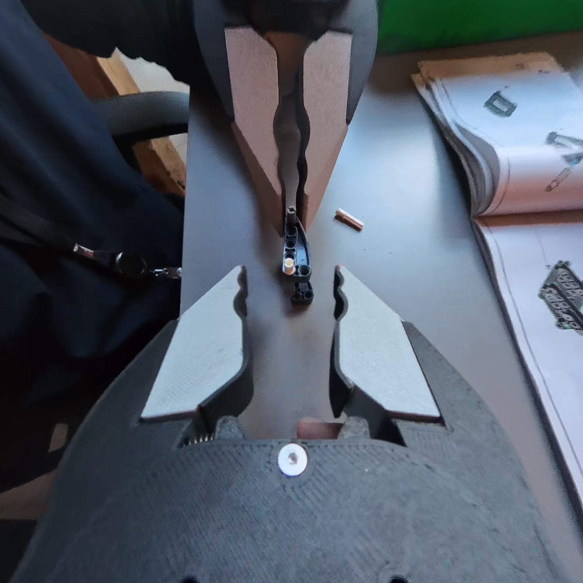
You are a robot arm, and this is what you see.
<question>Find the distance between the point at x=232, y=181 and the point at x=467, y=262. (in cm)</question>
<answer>19.6 cm</answer>
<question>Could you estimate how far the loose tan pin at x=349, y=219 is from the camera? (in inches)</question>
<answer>7.4 in</answer>
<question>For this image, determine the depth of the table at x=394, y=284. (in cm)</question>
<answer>17.2 cm</answer>
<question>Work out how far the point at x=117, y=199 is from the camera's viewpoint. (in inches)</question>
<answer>9.7 in</answer>
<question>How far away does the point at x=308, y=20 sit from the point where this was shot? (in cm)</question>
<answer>12.5 cm</answer>
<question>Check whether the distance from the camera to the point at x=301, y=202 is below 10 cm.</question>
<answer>no</answer>
